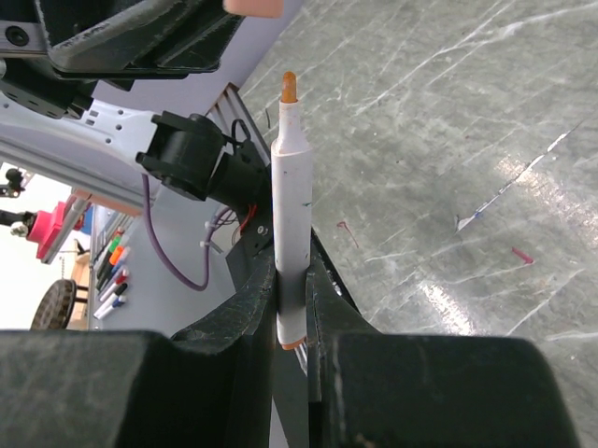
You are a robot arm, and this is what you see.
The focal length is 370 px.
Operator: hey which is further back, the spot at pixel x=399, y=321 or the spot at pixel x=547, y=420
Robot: The spot at pixel x=399, y=321
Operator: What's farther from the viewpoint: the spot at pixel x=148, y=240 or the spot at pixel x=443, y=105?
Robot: The spot at pixel x=148, y=240
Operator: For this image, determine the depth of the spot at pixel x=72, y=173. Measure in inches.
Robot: 26 inches
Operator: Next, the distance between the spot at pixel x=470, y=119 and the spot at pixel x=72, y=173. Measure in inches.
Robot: 26 inches
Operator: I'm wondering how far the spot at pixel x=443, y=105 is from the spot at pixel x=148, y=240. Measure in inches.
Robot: 23 inches
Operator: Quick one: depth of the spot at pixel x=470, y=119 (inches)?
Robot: 12 inches
